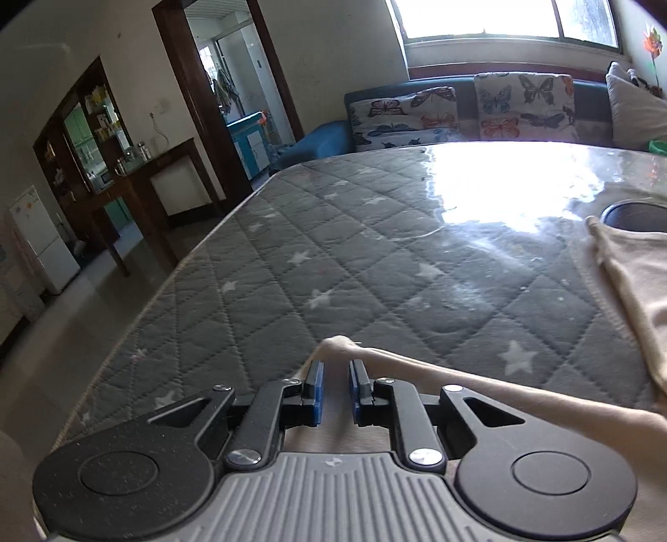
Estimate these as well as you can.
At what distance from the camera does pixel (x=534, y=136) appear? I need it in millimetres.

1241 millimetres

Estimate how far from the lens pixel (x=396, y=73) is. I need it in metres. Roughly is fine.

1.52 metres

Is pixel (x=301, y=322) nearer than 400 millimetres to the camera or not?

Yes

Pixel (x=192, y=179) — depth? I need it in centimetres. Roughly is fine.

236 centimetres

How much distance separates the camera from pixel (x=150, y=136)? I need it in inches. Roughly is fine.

84 inches

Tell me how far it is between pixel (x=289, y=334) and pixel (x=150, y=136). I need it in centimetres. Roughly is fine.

287 centimetres

